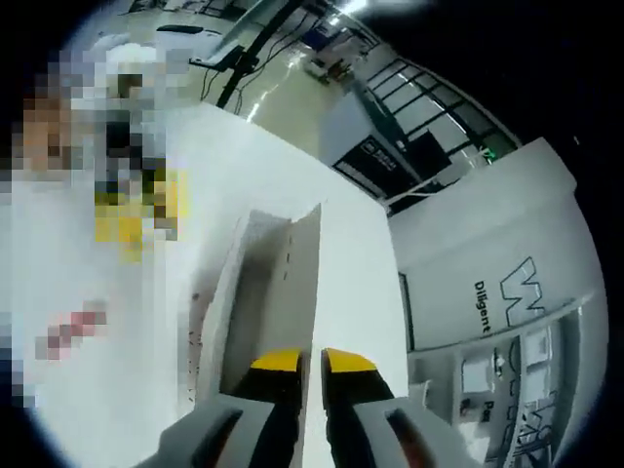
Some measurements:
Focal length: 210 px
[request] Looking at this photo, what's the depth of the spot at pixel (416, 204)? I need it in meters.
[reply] 2.245 m
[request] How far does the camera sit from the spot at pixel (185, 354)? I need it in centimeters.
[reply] 21.9 cm
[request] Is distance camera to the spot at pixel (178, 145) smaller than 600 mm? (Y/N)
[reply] Y
